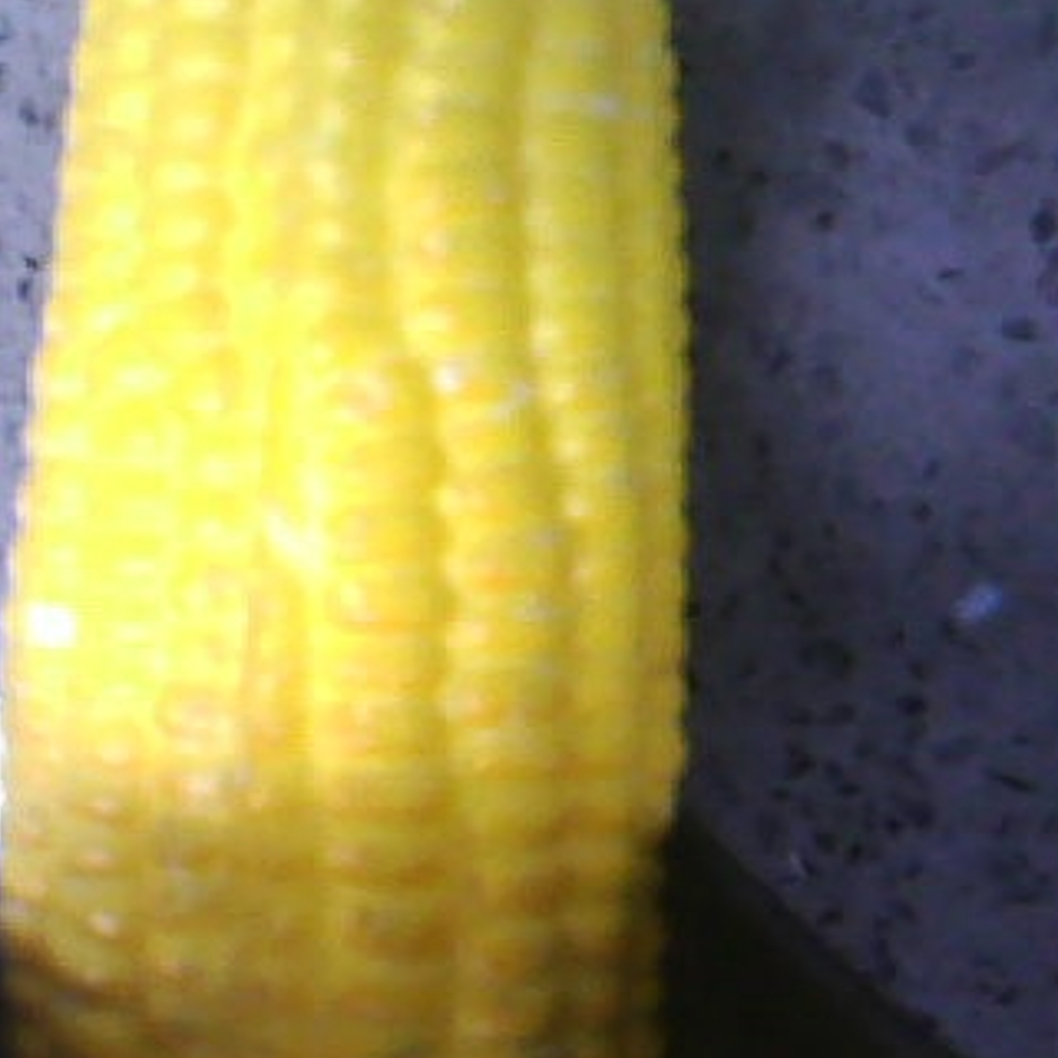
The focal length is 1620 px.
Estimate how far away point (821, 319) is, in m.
0.14
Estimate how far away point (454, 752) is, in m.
0.10
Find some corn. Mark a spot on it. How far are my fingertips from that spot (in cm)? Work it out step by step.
Where the fingertips would meet: pixel (345, 977), depth ≈ 11.7 cm
Corn: pixel (348, 600), depth ≈ 9.7 cm
Forward = object depth - fingertip depth = 9.7 - 11.7 = -2.0 cm
Right of the fingertips ≈ 0.0 cm
Down from the fingertips ≈ -2.8 cm
Total distance = √(forward² + right² + down²) = √((-2.0)² + 0.0² + (-2.8)²) = 3.4 cm
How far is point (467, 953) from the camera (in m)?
0.10
